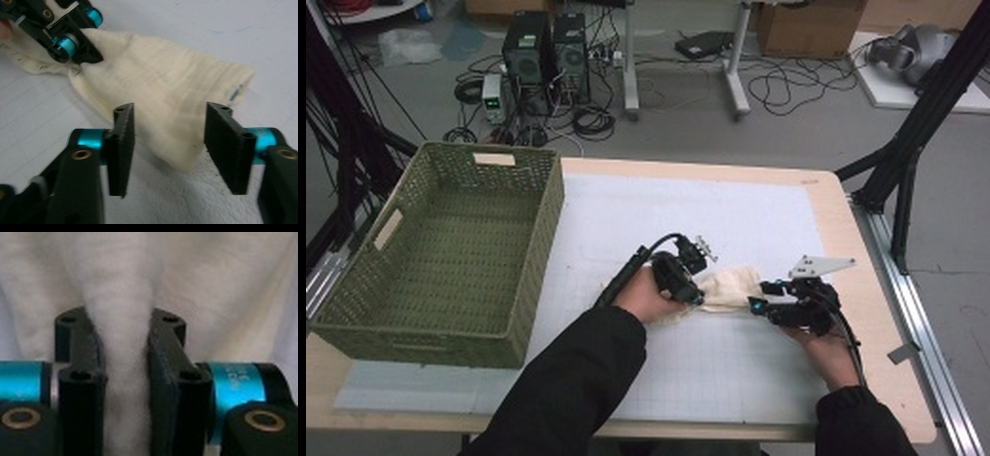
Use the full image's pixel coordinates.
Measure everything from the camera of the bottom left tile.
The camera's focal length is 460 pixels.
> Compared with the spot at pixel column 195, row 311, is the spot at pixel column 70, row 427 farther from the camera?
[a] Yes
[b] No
[b]
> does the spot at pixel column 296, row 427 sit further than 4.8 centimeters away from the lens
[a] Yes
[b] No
[a]
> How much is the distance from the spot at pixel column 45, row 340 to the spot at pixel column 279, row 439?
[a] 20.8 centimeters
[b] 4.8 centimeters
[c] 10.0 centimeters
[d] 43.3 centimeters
[b]
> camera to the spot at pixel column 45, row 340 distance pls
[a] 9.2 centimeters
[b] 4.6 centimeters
[a]
